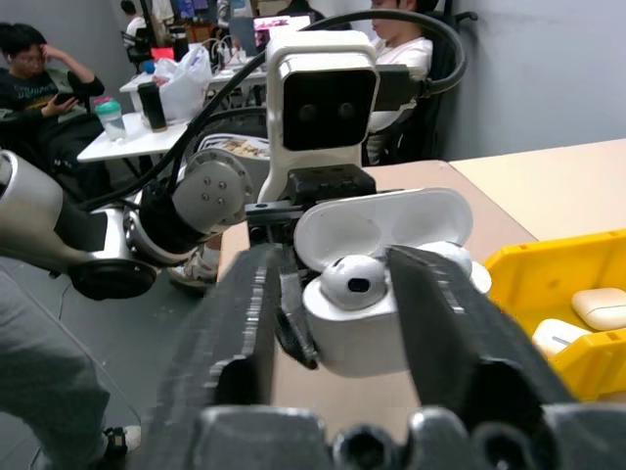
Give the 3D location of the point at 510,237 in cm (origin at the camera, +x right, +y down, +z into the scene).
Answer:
(24.6, 0.3, 47.0)

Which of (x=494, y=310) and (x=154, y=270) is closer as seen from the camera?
(x=494, y=310)

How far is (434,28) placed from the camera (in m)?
0.22

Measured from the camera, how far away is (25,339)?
69.1 centimetres

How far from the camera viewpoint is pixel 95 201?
1.049 ft

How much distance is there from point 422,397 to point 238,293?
0.140 ft

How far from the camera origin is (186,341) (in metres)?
0.06

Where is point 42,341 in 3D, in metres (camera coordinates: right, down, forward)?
(-0.500, 0.200, 0.717)

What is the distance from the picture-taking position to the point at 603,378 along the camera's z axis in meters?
0.27

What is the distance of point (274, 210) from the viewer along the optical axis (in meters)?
0.16

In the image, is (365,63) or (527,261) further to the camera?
(527,261)

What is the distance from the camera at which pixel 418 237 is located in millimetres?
124

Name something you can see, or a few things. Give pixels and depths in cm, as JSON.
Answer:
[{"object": "earbud", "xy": [352, 278], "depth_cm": 10.9}]

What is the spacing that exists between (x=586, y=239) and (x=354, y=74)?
0.987ft

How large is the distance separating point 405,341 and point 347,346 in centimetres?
3.2

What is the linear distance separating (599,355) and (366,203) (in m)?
0.24

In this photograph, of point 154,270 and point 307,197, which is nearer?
point 307,197

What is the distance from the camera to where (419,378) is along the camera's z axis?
0.258 ft
